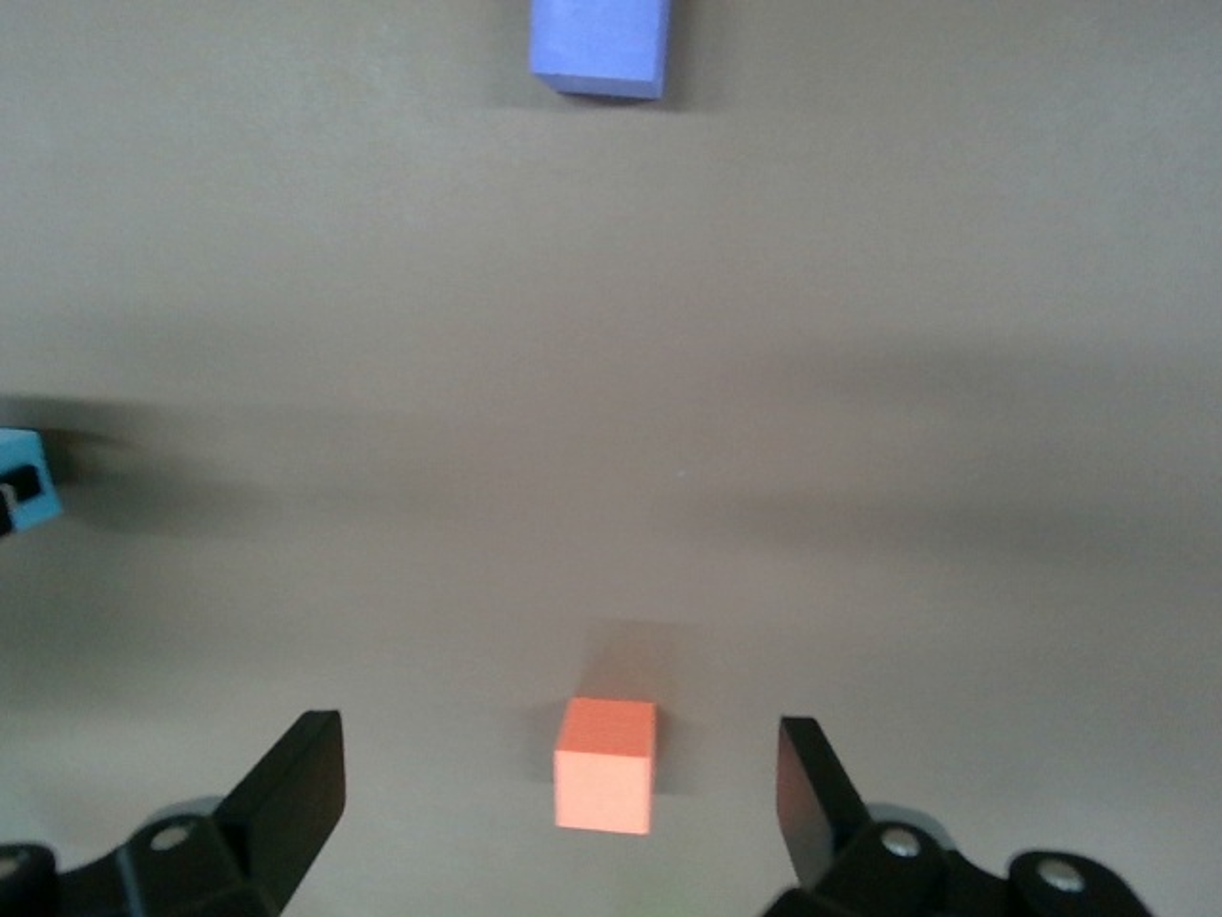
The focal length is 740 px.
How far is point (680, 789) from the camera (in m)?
0.545
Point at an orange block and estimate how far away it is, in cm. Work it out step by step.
Pixel: (606, 767)
Edges: (599, 829), (609, 698)
Size in pixels = sqrt((609 - 599)**2 + (829 - 698)**2) = 131 px
Physical size ~ 8.5 cm
Depth = focal length * physical size / size in pixels = 740 * 8.5 / 131 = 48.0 cm
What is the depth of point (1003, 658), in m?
0.483
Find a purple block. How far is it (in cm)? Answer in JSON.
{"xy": [602, 46], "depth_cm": 33.9}
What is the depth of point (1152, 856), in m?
0.519
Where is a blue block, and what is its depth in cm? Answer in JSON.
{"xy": [21, 480], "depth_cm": 47.6}
